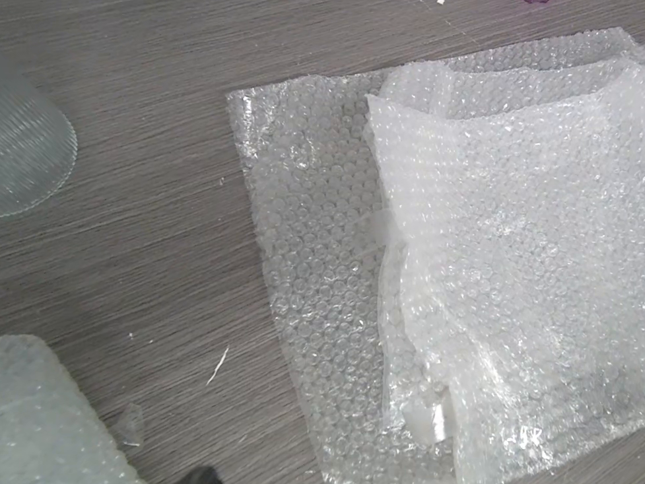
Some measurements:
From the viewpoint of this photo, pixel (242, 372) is 30.7 cm away.
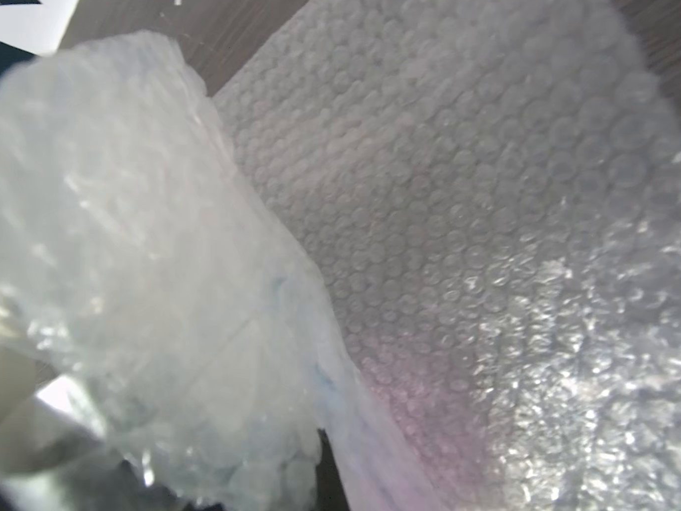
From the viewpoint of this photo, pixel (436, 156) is 15.1 cm away.
